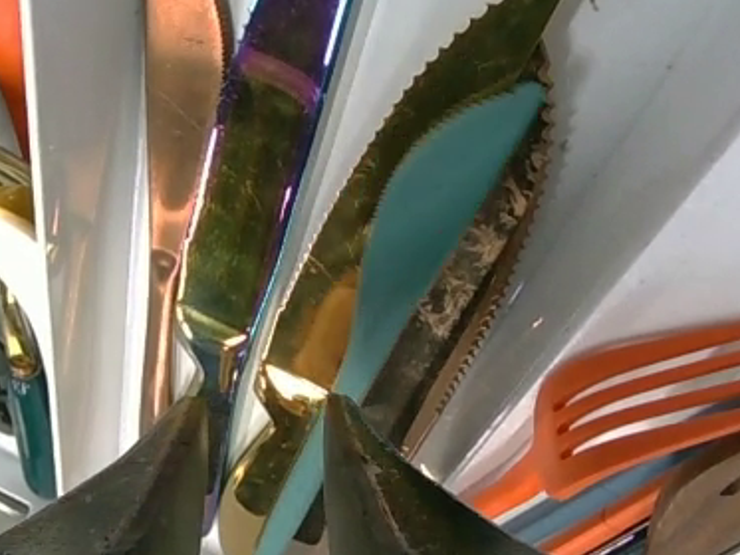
Q: Determine whether the spot at pixel (663,534) or the spot at pixel (137,337) is closer to the camera.
A: the spot at pixel (663,534)
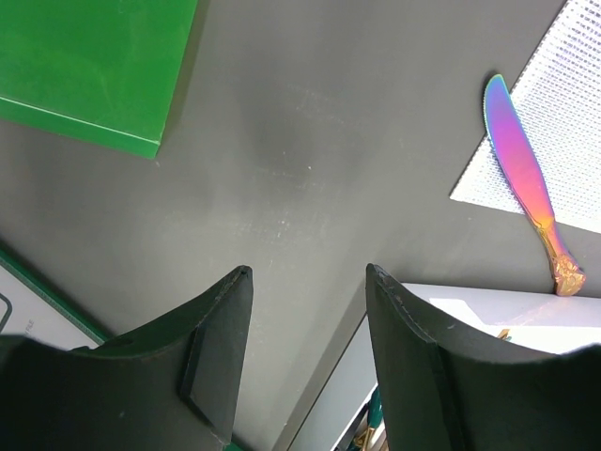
Q: Determine whether the spot at pixel (248,286) or the spot at pixel (219,344) is closer to the camera.
A: the spot at pixel (219,344)
